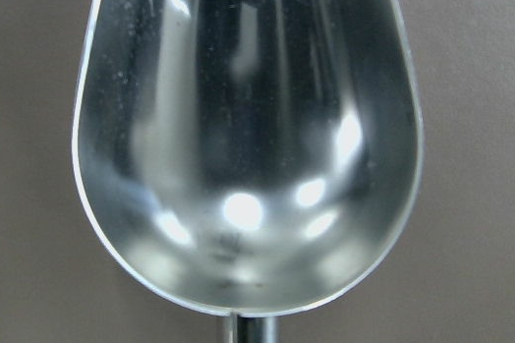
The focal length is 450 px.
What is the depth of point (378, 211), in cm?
14.4
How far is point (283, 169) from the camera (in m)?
0.144
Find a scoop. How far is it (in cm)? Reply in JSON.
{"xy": [249, 127], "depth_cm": 14.5}
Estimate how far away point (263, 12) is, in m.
0.145
